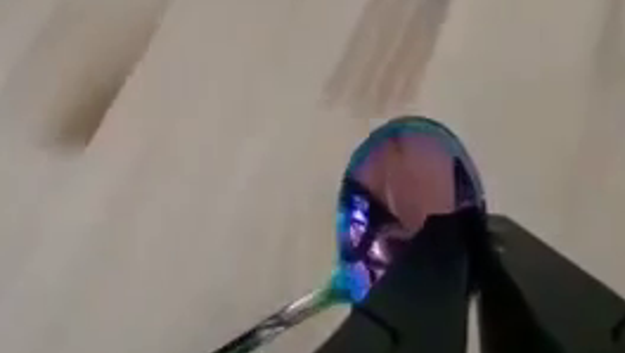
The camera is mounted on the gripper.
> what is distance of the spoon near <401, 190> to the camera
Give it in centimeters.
11.3 cm
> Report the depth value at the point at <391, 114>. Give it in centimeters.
21.0 cm
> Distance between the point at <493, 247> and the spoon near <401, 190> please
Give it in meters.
0.024 m
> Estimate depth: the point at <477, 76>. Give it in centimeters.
20.6 cm
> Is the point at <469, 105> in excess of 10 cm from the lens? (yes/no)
yes
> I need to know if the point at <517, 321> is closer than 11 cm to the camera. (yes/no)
yes
